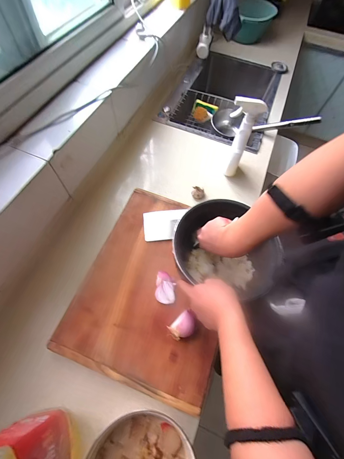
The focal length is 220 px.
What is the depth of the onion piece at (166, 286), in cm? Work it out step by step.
Edges: (165, 272), (164, 304)
Physical size ≈ 8.3 cm
Apparent size = √((165 - 164)² + (304 - 272)²) = 32 px
Depth = focal length · physical size / apparent size = 220 · 8.3 / 32 = 57.1 cm
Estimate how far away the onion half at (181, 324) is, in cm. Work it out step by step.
Edges: (194, 315), (173, 337)
Physical size ≈ 7.0 cm
Apparent size = √((194 - 173)² + (337 - 315)²) = 30 px
Depth = focal length · physical size / apparent size = 220 · 7.0 / 30 = 51.3 cm
